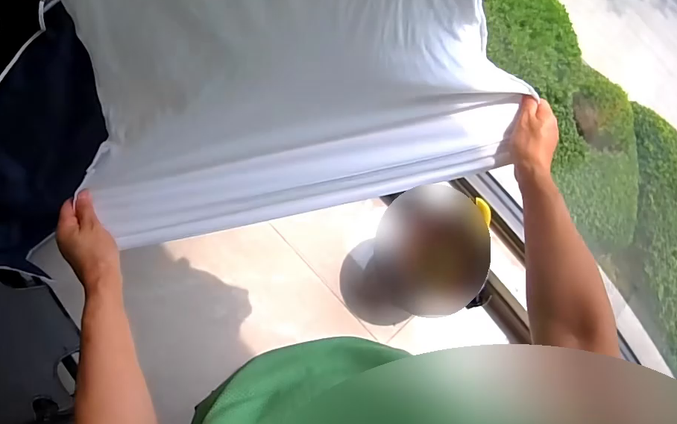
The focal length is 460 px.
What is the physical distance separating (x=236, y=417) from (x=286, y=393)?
0.167ft

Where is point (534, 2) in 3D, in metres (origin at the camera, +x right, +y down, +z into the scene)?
(1.977, -2.001, 3.860)

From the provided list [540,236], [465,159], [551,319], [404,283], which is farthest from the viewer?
[404,283]

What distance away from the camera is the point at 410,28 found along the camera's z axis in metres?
0.405

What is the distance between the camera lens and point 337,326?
1316 mm

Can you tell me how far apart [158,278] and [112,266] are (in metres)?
0.921

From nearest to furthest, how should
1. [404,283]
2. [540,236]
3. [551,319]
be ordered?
1. [551,319]
2. [540,236]
3. [404,283]

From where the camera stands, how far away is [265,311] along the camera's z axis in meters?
1.291

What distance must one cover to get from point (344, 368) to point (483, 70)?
35.4 centimetres

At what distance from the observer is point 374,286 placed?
52.00 inches

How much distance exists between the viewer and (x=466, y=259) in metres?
1.241

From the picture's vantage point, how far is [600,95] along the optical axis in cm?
464.0

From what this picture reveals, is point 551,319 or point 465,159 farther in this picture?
point 465,159

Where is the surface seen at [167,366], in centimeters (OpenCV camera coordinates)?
(-49.1, 45.8, 123.0)

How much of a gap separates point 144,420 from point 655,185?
6124 mm

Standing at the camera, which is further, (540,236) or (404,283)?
(404,283)

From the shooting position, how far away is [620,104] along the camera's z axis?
4392 millimetres

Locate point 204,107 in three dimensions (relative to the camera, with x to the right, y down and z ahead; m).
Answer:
(-0.124, -0.099, 0.411)

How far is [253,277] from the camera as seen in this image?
4.314 feet

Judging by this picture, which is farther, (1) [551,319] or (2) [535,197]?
(2) [535,197]

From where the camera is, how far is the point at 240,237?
4.374 feet

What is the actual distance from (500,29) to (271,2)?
4.101 meters

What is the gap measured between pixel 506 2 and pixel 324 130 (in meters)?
4.211
